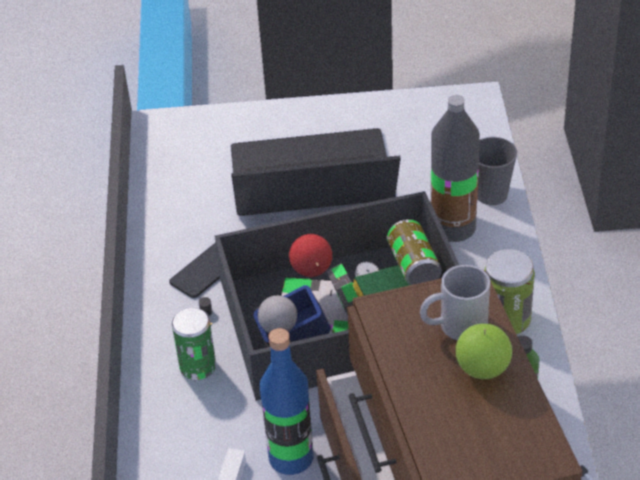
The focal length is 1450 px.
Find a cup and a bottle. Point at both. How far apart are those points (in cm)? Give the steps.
Cup: at (495, 169), depth ≈ 273.3 cm
Bottle: at (286, 410), depth ≈ 226.1 cm
Difference across the image ≈ 55.5 cm
Depth difference = 273.3 − 226.1 = 47.2 cm
Total distance = √(difference across the image² + depth difference²) = √(55.5² + 47.2²) = 72.9 cm
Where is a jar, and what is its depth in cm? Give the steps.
Position in the image: (513, 285)
Edge pixels: (501, 250), (531, 313)
Size in the image = √((531 − 501)² + (313 − 250)²) = 70 px
True size ≈ 12.7 cm
Depth = focal length × true size / size in the image = 1450 × 12.7 / 70 = 263.1 cm
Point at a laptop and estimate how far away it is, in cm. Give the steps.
Position in the image: (312, 178)
Edge pixels: (232, 179), (400, 162)
Size in the image = √((400 − 232)² + (179 − 162)²) = 169 px
True size ≈ 31.1 cm
Depth = focal length × true size / size in the image = 1450 × 31.1 / 169 = 266.8 cm
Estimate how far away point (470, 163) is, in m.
2.620
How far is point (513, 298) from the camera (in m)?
2.499
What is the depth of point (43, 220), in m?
4.029
